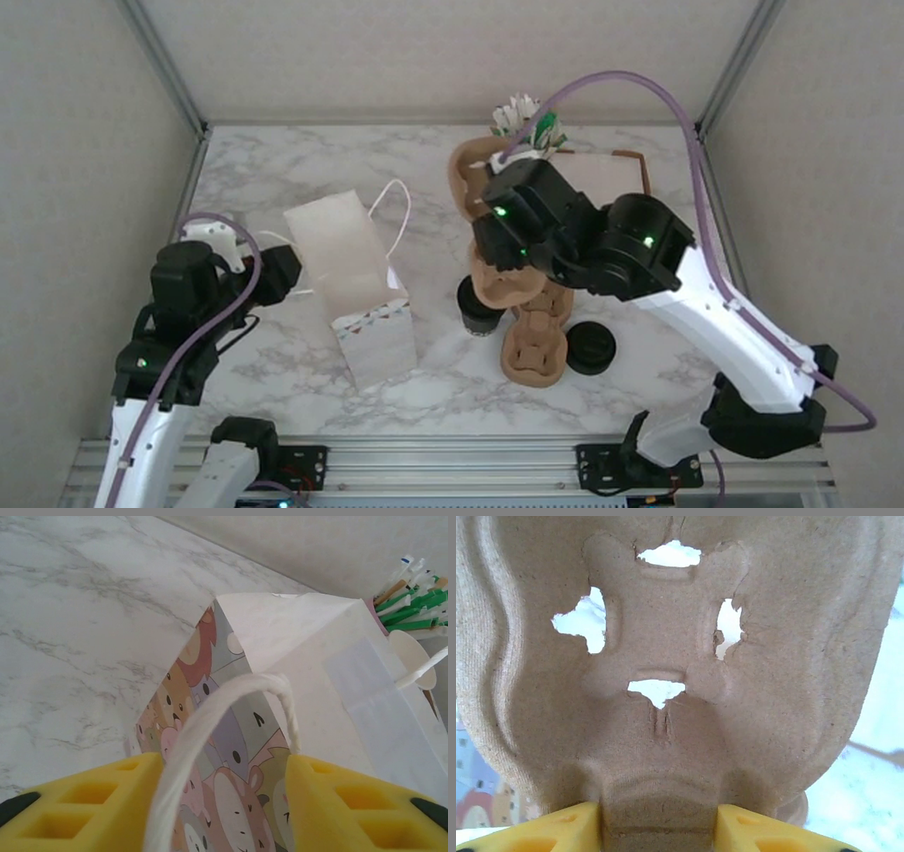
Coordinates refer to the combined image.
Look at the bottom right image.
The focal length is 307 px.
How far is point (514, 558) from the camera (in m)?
0.072
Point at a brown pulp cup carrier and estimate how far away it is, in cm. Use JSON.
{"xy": [656, 667], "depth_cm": 10.8}
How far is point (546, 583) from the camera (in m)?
0.082
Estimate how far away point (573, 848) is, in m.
0.066
